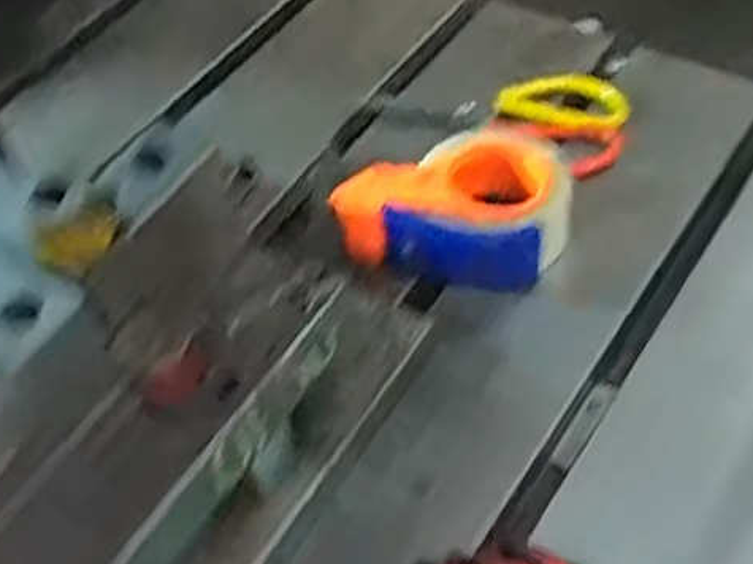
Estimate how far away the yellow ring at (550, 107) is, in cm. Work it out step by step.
Edge pixels: (493, 101), (631, 108)
Actual size ≈ 11.4 cm
Size in pixels = √((631 - 493)² + (108 - 101)²) = 138 px
Focal length ≈ 970 px
Distance = focal length × actual size / size in pixels = 970 × 11.4 / 138 = 80.1 cm
